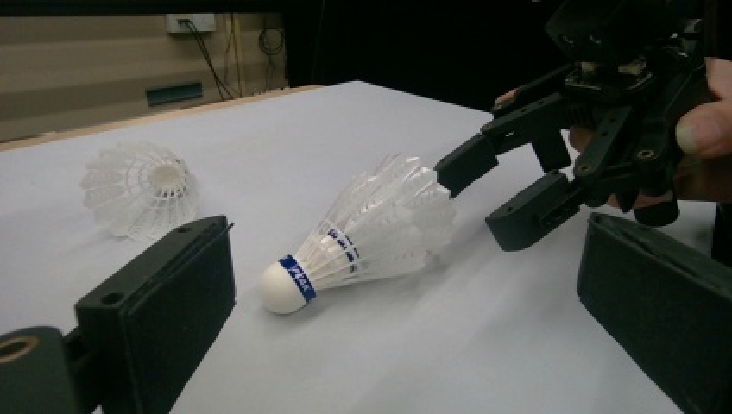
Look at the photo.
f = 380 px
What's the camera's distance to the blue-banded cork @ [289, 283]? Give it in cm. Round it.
19 centimeters

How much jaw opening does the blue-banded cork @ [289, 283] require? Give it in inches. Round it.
1 inch

